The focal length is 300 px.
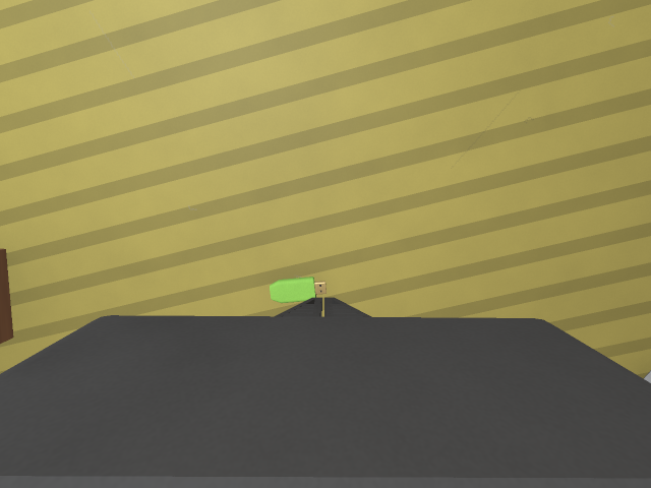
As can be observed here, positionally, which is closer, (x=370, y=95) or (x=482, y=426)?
(x=482, y=426)

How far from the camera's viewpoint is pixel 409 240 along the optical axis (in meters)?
0.182

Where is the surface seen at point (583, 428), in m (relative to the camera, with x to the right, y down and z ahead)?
(0.036, 0.026, 0.042)

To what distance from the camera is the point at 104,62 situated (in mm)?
166

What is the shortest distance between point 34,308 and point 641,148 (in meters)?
0.385

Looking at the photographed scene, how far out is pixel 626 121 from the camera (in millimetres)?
167

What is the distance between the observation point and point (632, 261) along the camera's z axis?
18.2 centimetres

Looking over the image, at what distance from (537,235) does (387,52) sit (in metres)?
0.139

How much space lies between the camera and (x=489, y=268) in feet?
0.605

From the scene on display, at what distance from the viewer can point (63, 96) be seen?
0.556 ft

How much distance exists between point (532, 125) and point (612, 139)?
4.7 centimetres

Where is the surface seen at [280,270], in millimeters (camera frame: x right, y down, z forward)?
(-29, 17, 187)

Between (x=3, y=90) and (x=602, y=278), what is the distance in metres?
0.373

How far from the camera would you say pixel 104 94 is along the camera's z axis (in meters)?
0.169

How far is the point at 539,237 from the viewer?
7.09 inches

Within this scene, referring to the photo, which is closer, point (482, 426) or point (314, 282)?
point (482, 426)

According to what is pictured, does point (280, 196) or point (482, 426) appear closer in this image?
point (482, 426)
